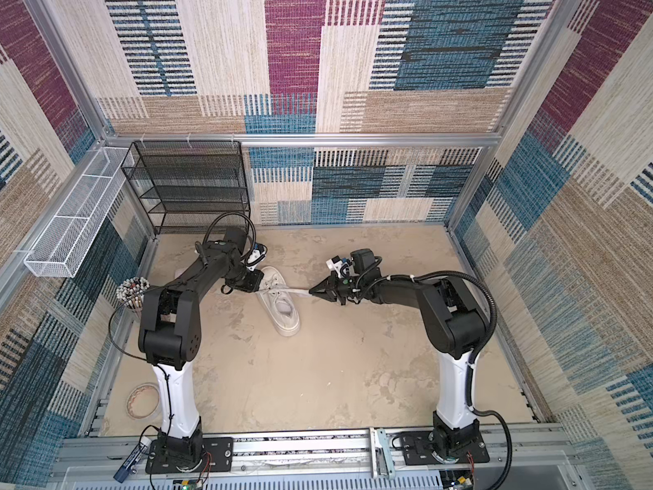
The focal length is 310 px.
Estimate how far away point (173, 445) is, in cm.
64.5
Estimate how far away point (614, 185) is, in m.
0.632
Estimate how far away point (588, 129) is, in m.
0.682
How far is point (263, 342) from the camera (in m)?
0.940
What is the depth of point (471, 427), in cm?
65.1
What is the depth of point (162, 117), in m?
0.912
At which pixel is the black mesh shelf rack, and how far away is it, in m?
(185, 188), 1.119 m
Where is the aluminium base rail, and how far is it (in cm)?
(355, 463), 74.0 cm
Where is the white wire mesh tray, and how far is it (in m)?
(72, 230), 0.750 m
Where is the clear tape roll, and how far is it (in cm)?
(144, 398), 83.1 cm
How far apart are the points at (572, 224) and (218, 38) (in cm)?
94.6
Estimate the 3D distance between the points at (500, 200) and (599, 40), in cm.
42.5
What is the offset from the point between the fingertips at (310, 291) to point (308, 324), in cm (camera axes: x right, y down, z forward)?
-0.6, 10.2, -0.1
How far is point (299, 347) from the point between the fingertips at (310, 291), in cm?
17.1
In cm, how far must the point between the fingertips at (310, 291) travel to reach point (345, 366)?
23.9
